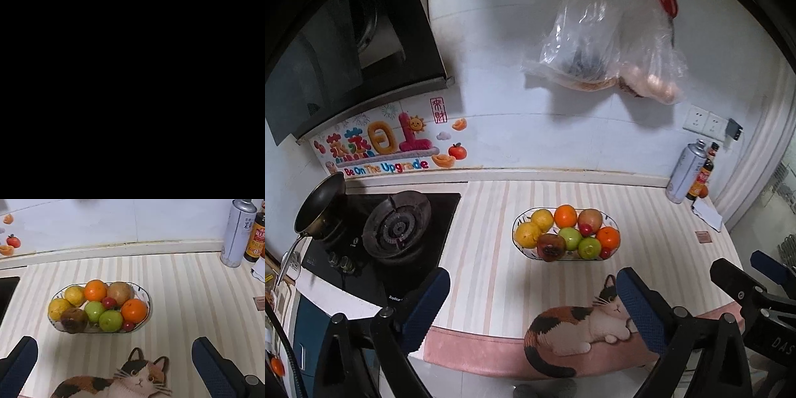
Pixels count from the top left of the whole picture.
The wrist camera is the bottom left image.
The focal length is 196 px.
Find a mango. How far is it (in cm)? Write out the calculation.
Location: (119, 292)
Endpoints: (111, 285), (128, 299)
Apparent size = sqrt((128 - 111)^2 + (299 - 285)^2) = 22 px
True size ≈ 5.8 cm
Depth = focal length * true size / apparent size = 196 * 5.8 / 22 = 51.7 cm
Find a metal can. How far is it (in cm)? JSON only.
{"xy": [238, 230], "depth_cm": 46.0}
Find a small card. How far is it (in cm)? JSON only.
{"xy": [263, 303], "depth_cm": 45.4}
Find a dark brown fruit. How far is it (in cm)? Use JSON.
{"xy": [74, 318], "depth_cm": 43.4}
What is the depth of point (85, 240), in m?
0.639
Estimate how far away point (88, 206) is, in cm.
53.8
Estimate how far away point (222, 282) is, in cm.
53.0
